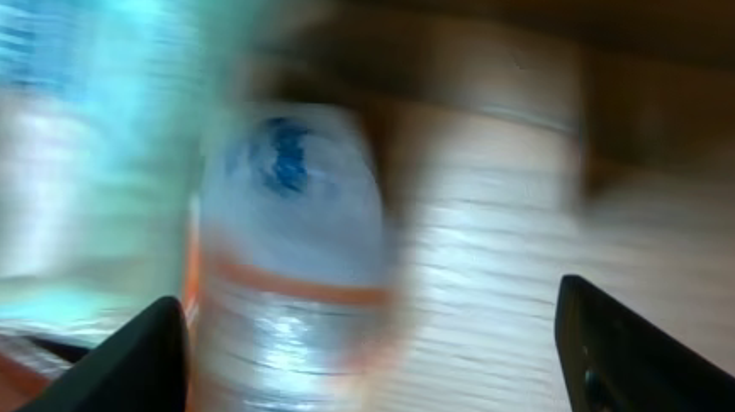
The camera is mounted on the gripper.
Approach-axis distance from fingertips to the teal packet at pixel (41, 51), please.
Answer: approximately 3.4 cm
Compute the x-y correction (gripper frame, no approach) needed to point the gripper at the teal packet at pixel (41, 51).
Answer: left: 6.3 cm, then up: 4.1 cm
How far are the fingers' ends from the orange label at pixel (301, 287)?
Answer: approximately 1.3 cm
